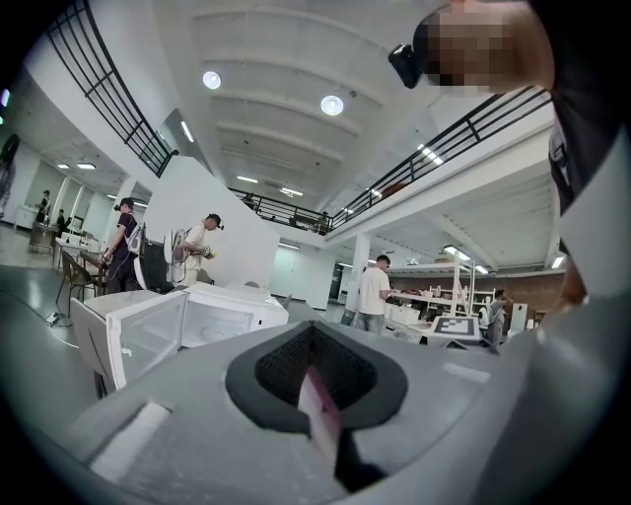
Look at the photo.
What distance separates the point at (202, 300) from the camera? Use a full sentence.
Relative to the camera, the point at (202, 300) sits at a depth of 48.9 centimetres.
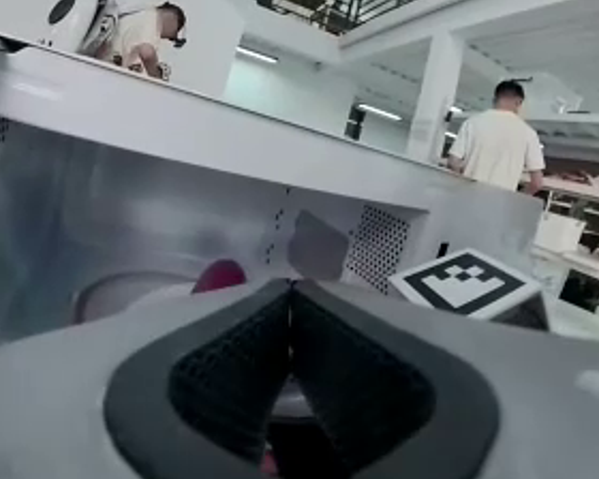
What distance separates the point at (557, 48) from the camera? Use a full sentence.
Relative to the camera, the point at (557, 48) sits at a depth of 232.7 centimetres.
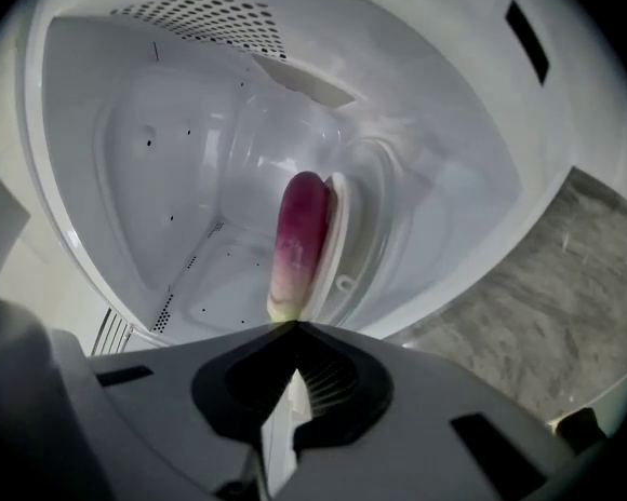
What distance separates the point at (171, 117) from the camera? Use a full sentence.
Relative to the camera, the point at (171, 117) sits at a depth of 10.5 centimetres.
